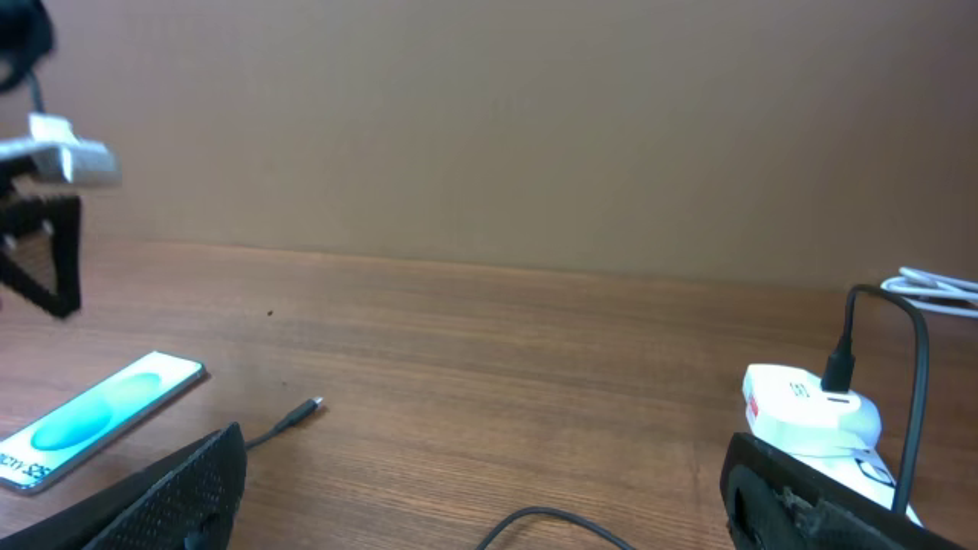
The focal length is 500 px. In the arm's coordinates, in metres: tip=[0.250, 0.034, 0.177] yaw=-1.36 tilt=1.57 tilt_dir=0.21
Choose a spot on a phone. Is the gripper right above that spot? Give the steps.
Phone: pixel (49, 448)
Going straight down, the gripper lands: below the image
Error right in the image: about -0.311 m
Error up in the image: about 0.192 m
Image right, in the arm's axes = (cos(yaw), sin(yaw)) = (cos(-1.36), sin(-1.36)) = (0.209, -0.978)
Image up, in the arm's axes = (-sin(yaw), cos(yaw)) = (0.978, 0.209)
Move = error right * image right + error up * image up = -0.311 * (0.209, -0.978) + 0.192 * (0.978, 0.209) = (0.123, 0.344) m
Goal = tip + move = (0.250, 0.034) + (0.123, 0.344) = (0.373, 0.378) m
Distance to move = sqrt(0.123^2 + 0.344^2) = 0.365 m
Lined up (within 0.02 m)? 0.365 >= 0.02, so no
